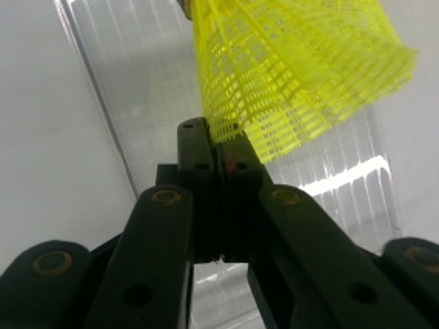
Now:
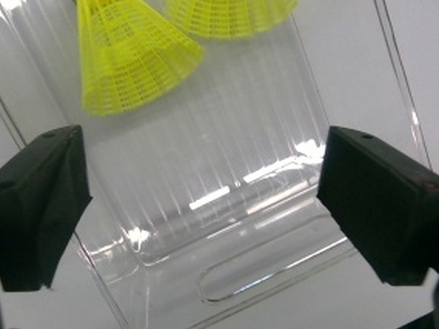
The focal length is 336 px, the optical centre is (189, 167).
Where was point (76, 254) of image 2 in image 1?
hidden
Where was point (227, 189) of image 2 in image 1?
hidden
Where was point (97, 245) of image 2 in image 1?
hidden
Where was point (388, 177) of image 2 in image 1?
on the gripper
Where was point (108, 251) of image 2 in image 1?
hidden
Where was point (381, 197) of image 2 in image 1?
on the gripper
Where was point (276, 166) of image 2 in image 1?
hidden
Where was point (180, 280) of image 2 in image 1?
out of view
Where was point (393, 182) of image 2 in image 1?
on the gripper
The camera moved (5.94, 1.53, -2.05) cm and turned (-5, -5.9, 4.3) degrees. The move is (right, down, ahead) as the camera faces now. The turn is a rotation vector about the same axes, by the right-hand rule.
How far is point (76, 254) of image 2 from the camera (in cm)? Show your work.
In image 1: hidden, so can't triangulate
Estimated depth ≈ 21.5 cm
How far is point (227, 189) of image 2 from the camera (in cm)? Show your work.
In image 1: hidden, so can't triangulate
Estimated depth ≈ 22.1 cm
